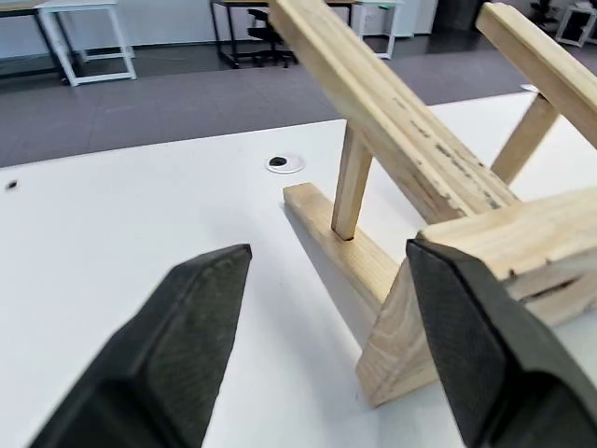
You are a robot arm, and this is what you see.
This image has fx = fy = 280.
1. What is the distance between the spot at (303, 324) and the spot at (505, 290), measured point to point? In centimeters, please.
19.6 cm
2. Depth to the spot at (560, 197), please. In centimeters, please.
12.9 cm
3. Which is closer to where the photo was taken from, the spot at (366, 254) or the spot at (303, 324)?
the spot at (303, 324)
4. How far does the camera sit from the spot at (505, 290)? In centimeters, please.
6.2 cm
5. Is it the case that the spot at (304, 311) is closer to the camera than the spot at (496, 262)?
no
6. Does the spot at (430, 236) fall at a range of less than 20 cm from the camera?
yes
